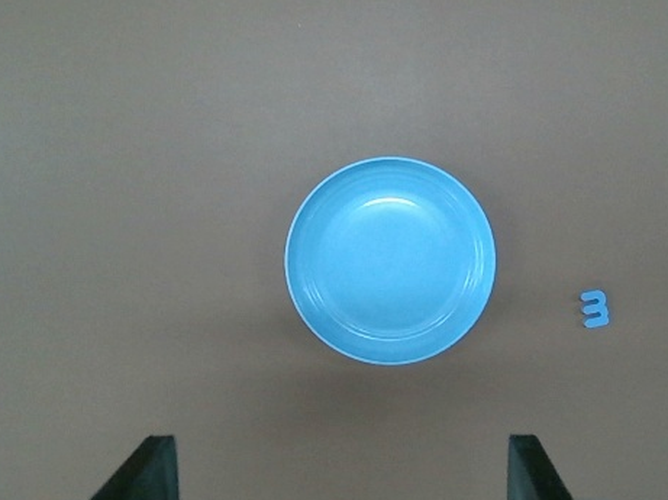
Operator: What forward distance along the gripper's pointing direction separates the fingertips from the blue plate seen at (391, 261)? Round it. Spell it out.
Robot: thirty-nine centimetres
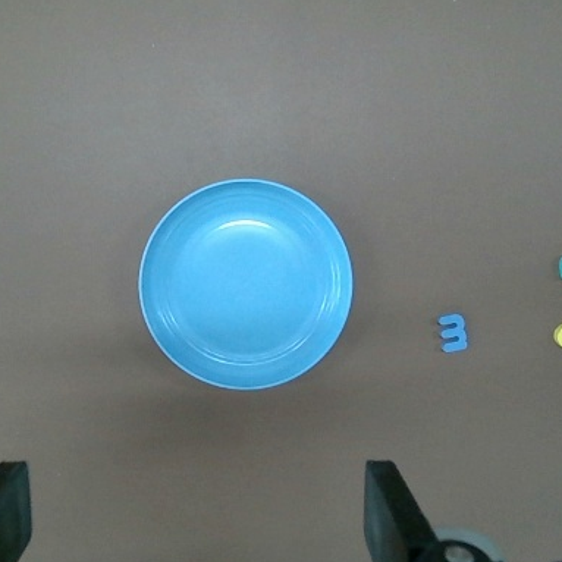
Operator: What forward distance along the gripper's pointing direction separates the fingertips from the blue plate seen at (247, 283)? Round it. Spell it out.
Robot: thirty-nine centimetres
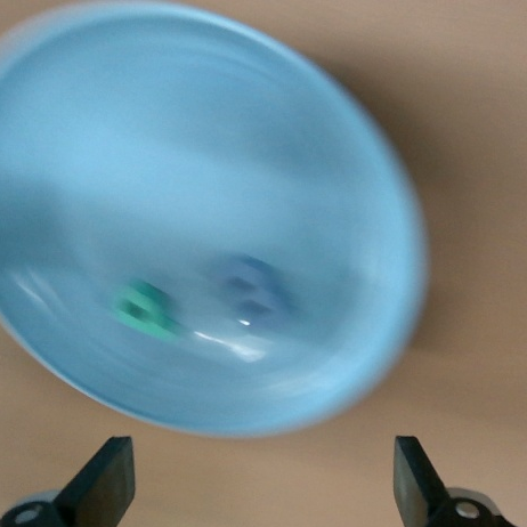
Operator: What forward distance along the gripper's pointing direction separates the fingertips from the blue plate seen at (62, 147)? Round it. Spell it out.
Robot: three centimetres
